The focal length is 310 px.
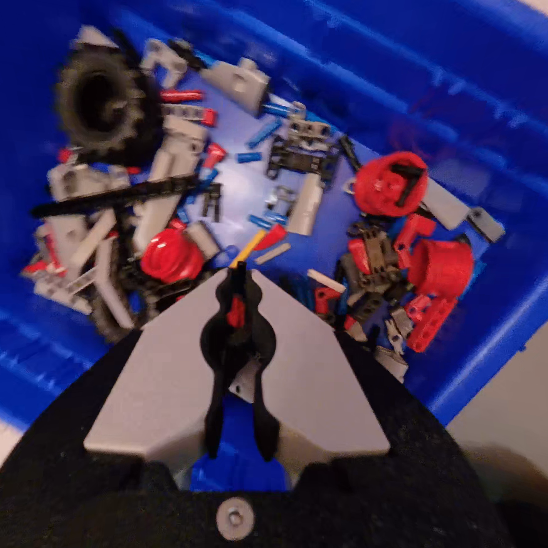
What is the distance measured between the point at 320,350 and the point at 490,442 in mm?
210

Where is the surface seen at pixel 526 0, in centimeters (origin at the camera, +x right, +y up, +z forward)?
(12.1, 13.1, 18.5)

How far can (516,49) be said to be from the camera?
0.101 m

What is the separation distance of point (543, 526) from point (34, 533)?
315 millimetres

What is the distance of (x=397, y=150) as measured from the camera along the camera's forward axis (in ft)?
0.592

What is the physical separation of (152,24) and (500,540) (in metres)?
0.251

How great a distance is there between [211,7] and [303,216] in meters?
0.104

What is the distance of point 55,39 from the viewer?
166 mm

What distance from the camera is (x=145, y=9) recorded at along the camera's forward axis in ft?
0.570

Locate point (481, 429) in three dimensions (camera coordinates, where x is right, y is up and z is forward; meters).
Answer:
(0.139, -0.108, 0.220)

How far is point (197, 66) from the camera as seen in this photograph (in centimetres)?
18.3

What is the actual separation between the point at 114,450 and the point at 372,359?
0.069 meters

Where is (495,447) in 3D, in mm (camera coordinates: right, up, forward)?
(150, -122, 221)

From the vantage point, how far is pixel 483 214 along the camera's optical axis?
0.625 ft

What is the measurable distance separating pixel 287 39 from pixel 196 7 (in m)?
0.047

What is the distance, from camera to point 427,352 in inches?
7.65

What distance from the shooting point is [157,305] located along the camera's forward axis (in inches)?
7.29

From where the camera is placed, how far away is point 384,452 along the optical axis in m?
0.063
